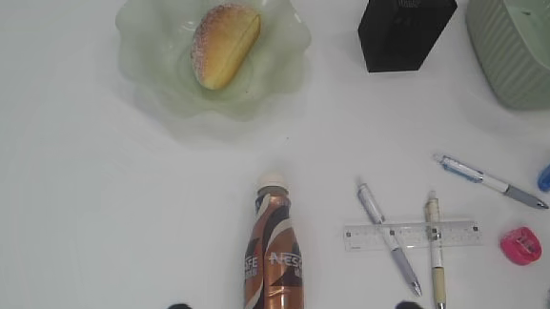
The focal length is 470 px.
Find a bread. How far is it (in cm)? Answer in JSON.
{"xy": [228, 32], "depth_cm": 52.5}
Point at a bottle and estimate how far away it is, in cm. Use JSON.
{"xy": [275, 266], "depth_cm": 43.5}
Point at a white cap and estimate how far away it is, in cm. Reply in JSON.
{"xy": [272, 178], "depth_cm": 48.8}
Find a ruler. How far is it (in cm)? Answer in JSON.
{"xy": [365, 237], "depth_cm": 51.7}
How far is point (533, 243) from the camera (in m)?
0.53
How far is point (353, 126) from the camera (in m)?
0.57
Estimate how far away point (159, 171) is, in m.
0.52
